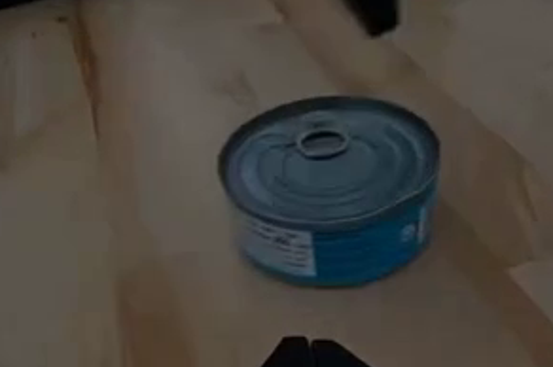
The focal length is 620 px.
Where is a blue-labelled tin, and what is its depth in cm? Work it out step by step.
Location: (328, 165)
Opposite edges: (228, 191), (434, 191)
Size in the image = 434 - 228 = 206 px
Real size ~ 7.4 cm
Depth = focal length * real size / size in the image = 620 * 7.4 / 206 = 22.3 cm
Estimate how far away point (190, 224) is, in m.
0.269
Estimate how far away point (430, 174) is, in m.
0.217
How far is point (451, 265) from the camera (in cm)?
23.1
